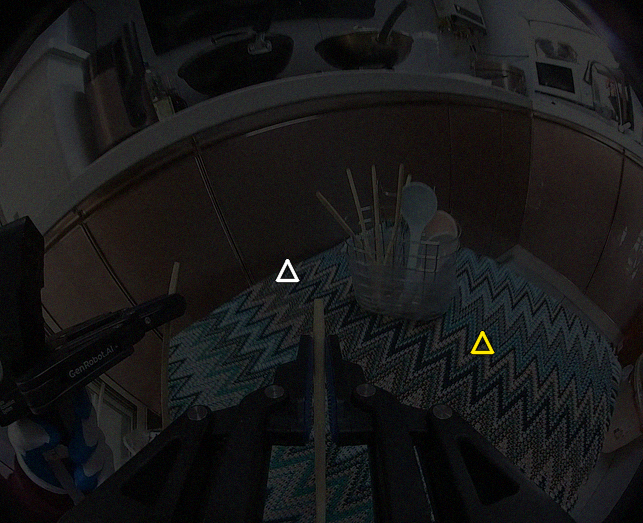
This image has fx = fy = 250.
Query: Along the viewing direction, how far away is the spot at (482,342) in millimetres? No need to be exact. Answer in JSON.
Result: {"result_mm": 275}
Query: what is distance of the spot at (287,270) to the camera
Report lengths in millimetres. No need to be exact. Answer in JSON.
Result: {"result_mm": 479}
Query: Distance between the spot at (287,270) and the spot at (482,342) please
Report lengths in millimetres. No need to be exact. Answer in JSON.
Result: {"result_mm": 363}
